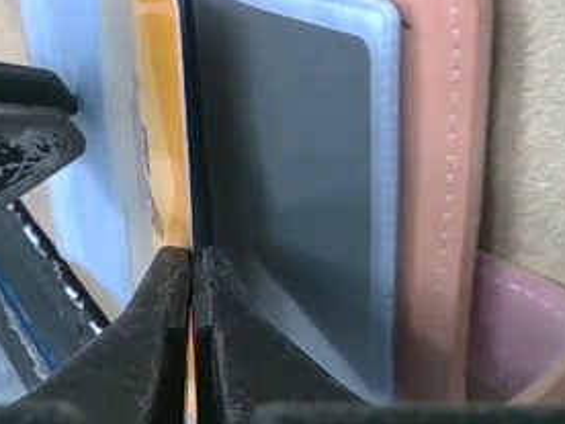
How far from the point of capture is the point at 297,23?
0.12 metres

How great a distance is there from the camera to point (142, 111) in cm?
16.6

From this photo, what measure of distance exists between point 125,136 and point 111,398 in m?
0.11

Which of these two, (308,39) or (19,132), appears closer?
(308,39)

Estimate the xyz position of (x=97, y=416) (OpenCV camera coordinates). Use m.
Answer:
(-0.017, 0.019, 0.073)

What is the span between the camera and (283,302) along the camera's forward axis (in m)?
0.15

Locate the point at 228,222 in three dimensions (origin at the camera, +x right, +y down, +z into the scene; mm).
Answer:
(-11, 2, 164)

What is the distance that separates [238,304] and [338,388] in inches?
1.21

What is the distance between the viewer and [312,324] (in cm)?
14.8

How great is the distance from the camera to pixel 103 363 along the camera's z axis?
0.09 meters

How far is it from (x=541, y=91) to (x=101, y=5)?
101mm

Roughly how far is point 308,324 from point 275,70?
0.05 m

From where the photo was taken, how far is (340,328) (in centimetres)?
14.1

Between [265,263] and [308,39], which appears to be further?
[265,263]

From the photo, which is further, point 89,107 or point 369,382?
point 89,107

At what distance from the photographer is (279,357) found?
0.304ft

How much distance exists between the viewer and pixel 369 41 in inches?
4.46

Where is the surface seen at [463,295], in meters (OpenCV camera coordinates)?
(0.026, 0.012, 0.120)

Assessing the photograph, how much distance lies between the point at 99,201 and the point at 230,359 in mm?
122

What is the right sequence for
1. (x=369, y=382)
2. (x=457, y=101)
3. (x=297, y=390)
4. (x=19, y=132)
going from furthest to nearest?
1. (x=19, y=132)
2. (x=369, y=382)
3. (x=457, y=101)
4. (x=297, y=390)

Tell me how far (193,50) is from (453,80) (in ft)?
0.20

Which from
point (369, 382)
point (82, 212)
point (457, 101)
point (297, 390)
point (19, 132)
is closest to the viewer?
point (297, 390)

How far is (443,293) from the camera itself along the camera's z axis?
121mm
